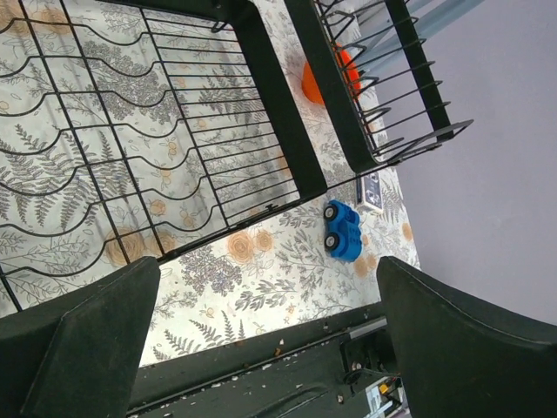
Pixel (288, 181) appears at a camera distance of 22.3 inches.
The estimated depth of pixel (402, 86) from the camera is 34.9 inches.
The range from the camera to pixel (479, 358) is 3.0 inches.
